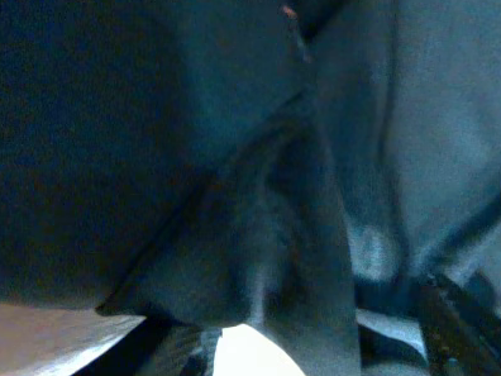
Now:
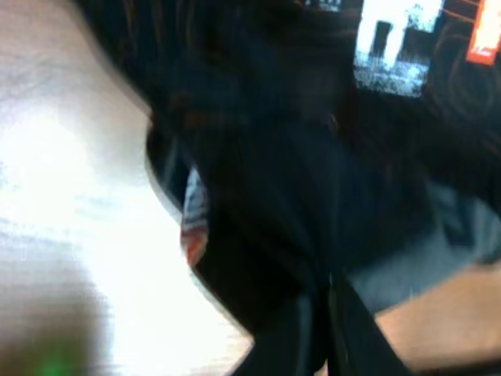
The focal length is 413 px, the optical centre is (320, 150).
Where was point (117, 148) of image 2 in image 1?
out of view
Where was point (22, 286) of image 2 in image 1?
out of view
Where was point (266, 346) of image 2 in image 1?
on the gripper
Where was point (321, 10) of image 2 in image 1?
out of view
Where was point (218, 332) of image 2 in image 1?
out of view
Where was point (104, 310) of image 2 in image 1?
out of view
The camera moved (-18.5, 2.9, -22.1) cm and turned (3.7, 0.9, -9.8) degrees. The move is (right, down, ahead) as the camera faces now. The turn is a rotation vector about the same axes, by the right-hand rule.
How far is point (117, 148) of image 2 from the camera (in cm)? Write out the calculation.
Match in image 1: out of view, so can't triangulate
Depth by eye ≈ 19.2 cm
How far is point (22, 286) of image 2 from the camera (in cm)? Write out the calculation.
Match in image 1: out of view, so can't triangulate
Depth by eye ≈ 19.2 cm
